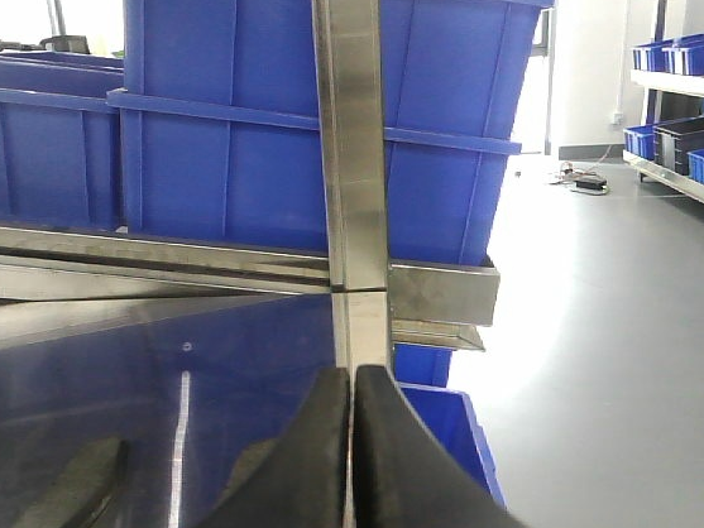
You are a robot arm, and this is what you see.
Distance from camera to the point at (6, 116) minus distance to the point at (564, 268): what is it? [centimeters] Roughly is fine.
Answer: -239 cm.
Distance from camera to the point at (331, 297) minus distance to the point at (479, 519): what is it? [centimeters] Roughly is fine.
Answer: 59 cm.
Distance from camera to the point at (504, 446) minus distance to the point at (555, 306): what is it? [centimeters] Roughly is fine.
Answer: -87 cm.
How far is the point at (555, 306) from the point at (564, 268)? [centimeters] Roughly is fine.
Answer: approx 45 cm
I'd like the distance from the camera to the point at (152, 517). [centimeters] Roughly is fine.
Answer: Close to 35 cm.
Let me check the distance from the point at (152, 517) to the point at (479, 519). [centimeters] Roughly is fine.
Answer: Around 33 cm.
